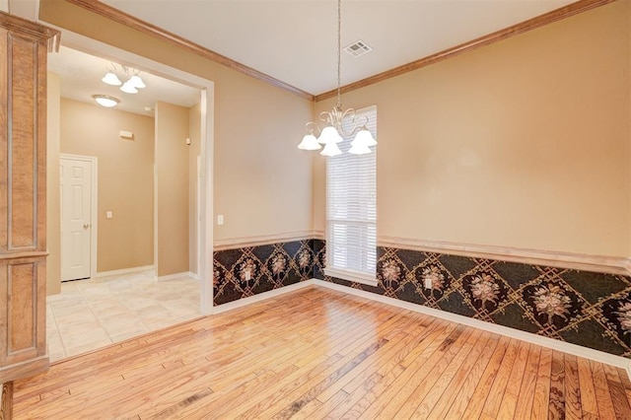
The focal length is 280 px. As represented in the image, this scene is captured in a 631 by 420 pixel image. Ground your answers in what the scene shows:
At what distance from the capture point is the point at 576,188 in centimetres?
264

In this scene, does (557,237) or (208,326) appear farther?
(208,326)

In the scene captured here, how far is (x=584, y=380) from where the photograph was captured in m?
2.26

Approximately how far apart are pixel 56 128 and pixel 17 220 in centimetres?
271

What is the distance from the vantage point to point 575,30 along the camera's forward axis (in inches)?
104

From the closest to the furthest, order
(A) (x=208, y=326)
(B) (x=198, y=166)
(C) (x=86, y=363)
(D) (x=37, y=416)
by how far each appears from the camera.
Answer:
(D) (x=37, y=416), (C) (x=86, y=363), (A) (x=208, y=326), (B) (x=198, y=166)

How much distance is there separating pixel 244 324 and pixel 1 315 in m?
1.98

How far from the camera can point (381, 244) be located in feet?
13.2

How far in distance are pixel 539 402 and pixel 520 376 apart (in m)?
0.32

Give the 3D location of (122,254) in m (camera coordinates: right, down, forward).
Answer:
(-3.84, 0.89, 5.67)

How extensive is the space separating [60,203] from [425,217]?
576 cm

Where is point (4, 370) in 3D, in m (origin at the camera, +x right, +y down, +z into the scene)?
(-2.33, 1.20, 2.13)

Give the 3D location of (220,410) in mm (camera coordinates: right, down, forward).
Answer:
(-639, 1348, 1912)

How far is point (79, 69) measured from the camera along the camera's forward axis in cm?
394

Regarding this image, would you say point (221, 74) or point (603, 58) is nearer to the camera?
point (603, 58)

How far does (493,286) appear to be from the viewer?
10.2ft

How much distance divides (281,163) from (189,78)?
64.5 inches

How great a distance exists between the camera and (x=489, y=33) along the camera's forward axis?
9.95ft

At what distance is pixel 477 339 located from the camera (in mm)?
2932

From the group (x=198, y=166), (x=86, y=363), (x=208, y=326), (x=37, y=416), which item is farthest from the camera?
(x=198, y=166)

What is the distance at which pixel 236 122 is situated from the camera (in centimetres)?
380

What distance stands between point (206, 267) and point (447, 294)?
116 inches

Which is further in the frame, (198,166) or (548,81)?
(198,166)
